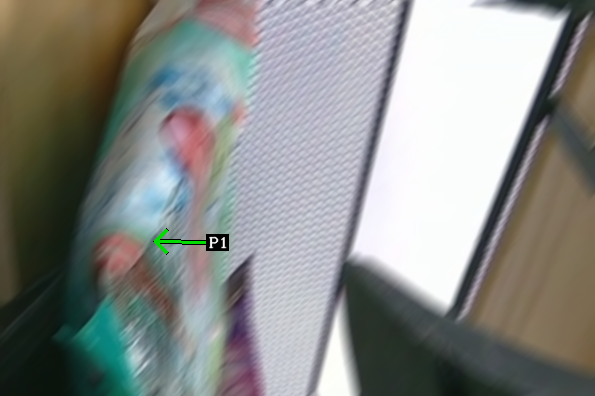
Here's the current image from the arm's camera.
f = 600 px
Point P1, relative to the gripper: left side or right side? left
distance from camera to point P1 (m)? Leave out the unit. 0.11
